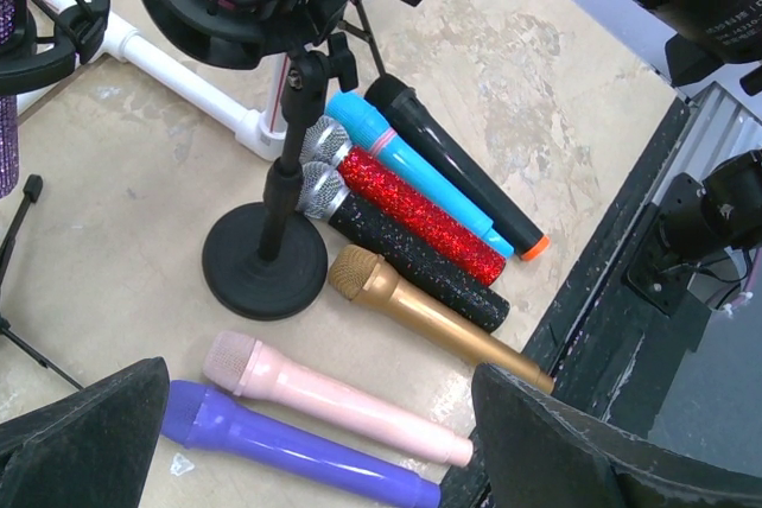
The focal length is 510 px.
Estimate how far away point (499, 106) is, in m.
0.606
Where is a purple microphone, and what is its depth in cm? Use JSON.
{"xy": [210, 424], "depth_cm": 36.4}
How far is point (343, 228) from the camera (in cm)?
46.6
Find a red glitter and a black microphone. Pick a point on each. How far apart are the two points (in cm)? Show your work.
Red glitter: at (374, 183), depth ≈ 48.0 cm
Black microphone: at (392, 97), depth ≈ 51.2 cm
Gap in the image plane ≈ 9.5 cm
Depth gap = 51.2 − 48.0 = 3.2 cm
Total distance = √(gap in the image plane² + depth gap²) = √(9.5² + 3.2²) = 10.0 cm
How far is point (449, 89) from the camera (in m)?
0.592
